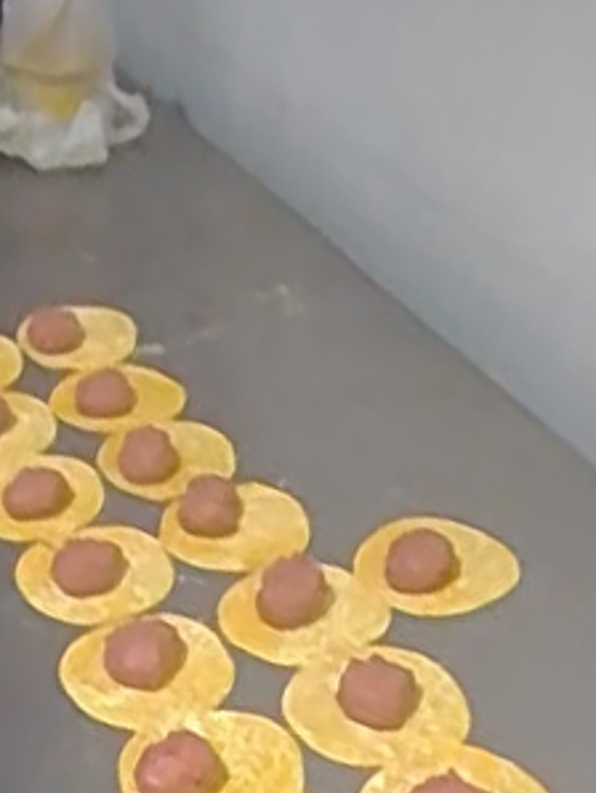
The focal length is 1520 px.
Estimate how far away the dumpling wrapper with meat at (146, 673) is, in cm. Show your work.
Edge pixels: (64, 693), (227, 647)
True span ≈ 8.3 cm
Span in pixels = √((227 − 64)² + (693 − 647)²) = 169 px
Depth = focal length × true span / span in pixels = 1520 × 8.3 / 169 = 74.7 cm
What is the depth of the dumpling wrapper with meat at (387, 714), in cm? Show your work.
Edge pixels: (291, 729), (457, 682)
True span ≈ 8.1 cm
Span in pixels = √((457 − 291)² + (729 − 682)²) = 173 px
Depth = focal length × true span / span in pixels = 1520 × 8.1 / 173 = 71.2 cm
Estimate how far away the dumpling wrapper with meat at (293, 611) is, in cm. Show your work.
Edge pixels: (223, 637), (373, 589)
True span ≈ 8.0 cm
Span in pixels = √((373 − 223)² + (637 − 589)²) = 157 px
Depth = focal length × true span / span in pixels = 1520 × 8.0 / 157 = 77.5 cm
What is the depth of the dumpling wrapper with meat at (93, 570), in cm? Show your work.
Edge pixels: (22, 597), (168, 554)
True span ≈ 8.2 cm
Span in pixels = √((168 − 22)² + (597 − 554)²) = 152 px
Depth = focal length × true span / span in pixels = 1520 × 8.2 / 152 = 82.0 cm
